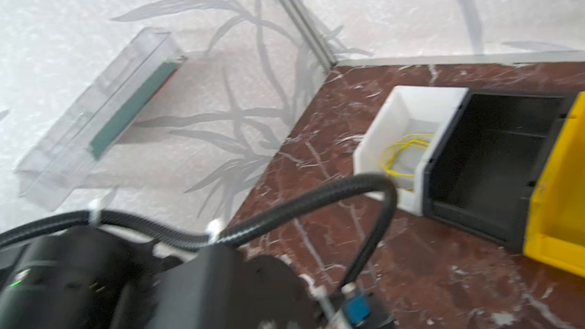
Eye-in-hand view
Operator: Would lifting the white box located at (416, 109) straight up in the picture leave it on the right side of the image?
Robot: yes
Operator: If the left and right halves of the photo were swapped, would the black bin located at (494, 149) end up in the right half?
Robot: no
